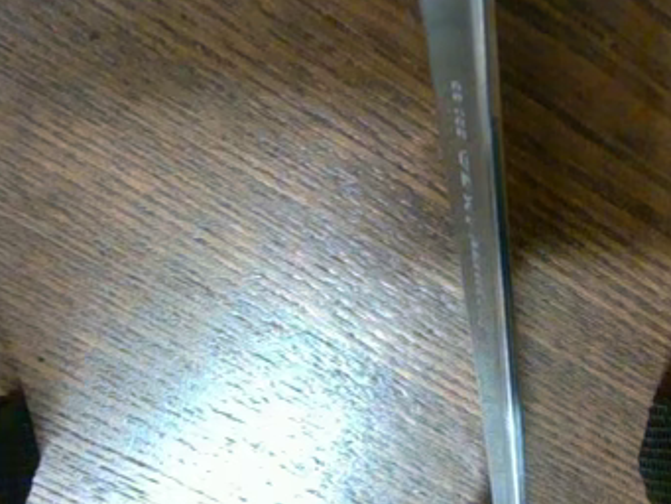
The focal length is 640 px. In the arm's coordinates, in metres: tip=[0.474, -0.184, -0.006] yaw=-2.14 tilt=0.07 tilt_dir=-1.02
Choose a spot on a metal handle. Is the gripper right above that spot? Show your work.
Metal handle: pixel (465, 140)
Where the gripper would land: (329, 425)
Gap right in the image ≈ 0.016 m
Gap up in the image ≈ 0.045 m
Image right, in the arm's axes = (cos(yaw), sin(yaw)) = (cos(-2.14), sin(-2.14)) = (-0.539, -0.842)
Image up, in the arm's axes = (-sin(yaw), cos(yaw)) = (0.842, -0.539)
Move = gap right × image right + gap up × image up = 0.016 × (-0.539, -0.842) + 0.045 × (0.842, -0.539) = (0.029, -0.038) m
New position = tip + move = (0.474, -0.184) + (0.029, -0.038) = (0.503, -0.222) m
Distance to move = √(0.029² + (-0.038)²) = 0.048 m
Lined up (within 0.02 m)? 0.048 ≥ 0.02, so no
